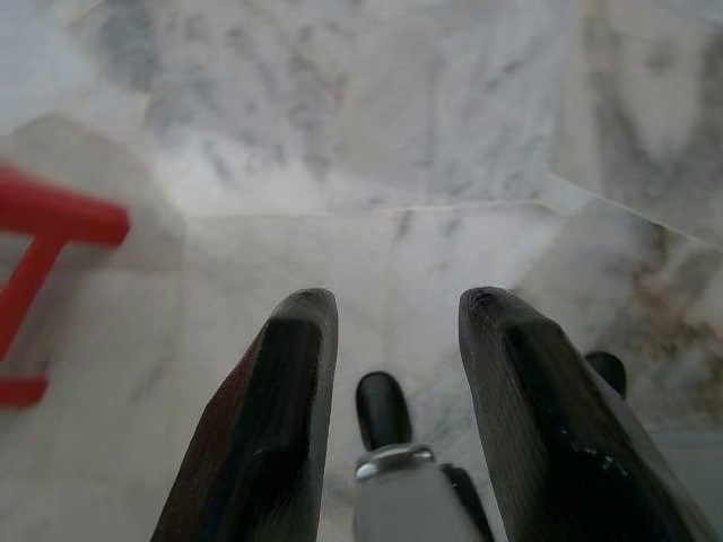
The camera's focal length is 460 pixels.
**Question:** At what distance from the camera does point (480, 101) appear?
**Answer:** 70.4 centimeters

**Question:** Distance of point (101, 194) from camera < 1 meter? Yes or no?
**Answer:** Yes

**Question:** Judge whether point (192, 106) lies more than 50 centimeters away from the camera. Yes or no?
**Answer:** Yes

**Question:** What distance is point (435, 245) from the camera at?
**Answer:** 68.6 centimeters

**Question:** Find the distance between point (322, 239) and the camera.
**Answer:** 69.8 centimeters

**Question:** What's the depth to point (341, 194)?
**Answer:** 70.3 centimeters

